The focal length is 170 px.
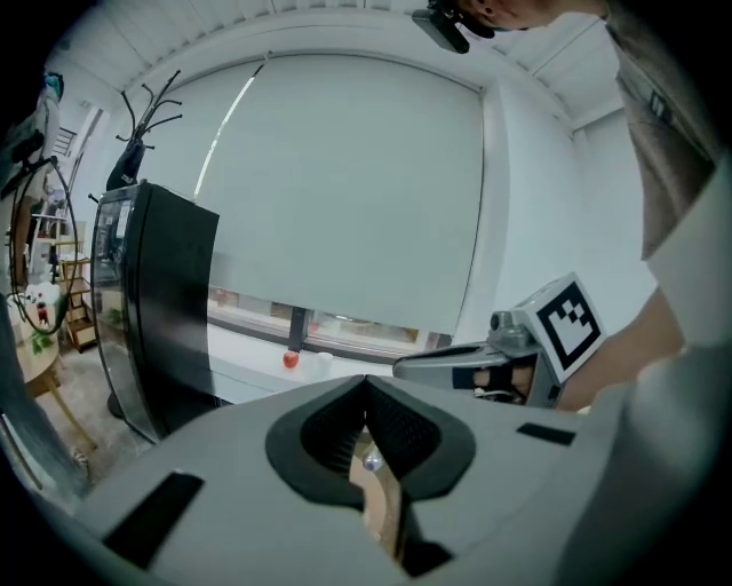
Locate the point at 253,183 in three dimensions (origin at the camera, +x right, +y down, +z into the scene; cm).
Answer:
(-62.3, -60.1, 75.6)

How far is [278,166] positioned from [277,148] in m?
0.130

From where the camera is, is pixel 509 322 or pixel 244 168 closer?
pixel 509 322

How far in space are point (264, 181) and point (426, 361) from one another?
1091 mm

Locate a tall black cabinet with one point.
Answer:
(154, 308)

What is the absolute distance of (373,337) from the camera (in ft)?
3.758

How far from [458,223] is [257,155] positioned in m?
1.210

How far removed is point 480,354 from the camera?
134 millimetres

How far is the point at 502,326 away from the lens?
0.142m

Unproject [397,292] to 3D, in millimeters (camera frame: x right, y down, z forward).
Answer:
(162, -1, 890)

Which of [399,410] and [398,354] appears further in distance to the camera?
[398,354]

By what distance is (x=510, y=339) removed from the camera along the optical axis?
4.95 inches

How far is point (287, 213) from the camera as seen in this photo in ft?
2.611

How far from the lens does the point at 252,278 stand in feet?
2.709

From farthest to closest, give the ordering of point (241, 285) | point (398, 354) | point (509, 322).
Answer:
point (398, 354) > point (241, 285) > point (509, 322)

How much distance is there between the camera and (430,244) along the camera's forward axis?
0.870 metres

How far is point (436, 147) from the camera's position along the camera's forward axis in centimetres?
79.5

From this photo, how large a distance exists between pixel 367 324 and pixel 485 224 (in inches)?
37.30
